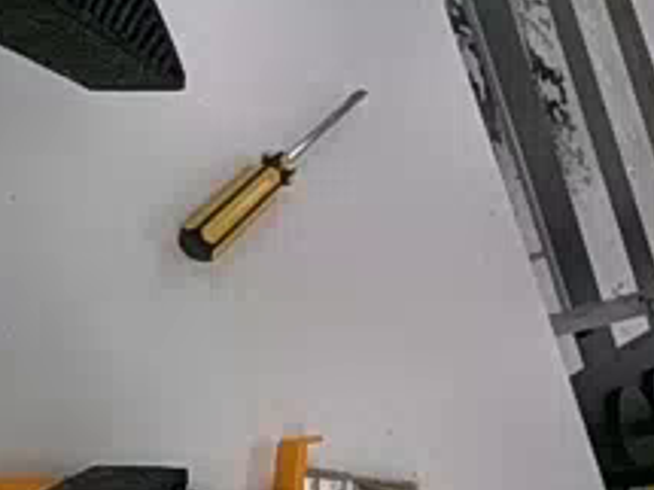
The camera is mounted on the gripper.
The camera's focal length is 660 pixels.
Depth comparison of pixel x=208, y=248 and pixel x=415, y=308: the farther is pixel x=415, y=308.
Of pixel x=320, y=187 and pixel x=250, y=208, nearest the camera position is pixel x=250, y=208.
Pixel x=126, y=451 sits 274 millimeters from the camera.
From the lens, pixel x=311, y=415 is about 340 millimeters away.
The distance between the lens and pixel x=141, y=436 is 280 millimeters.
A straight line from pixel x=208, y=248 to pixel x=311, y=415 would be 103 millimeters long.
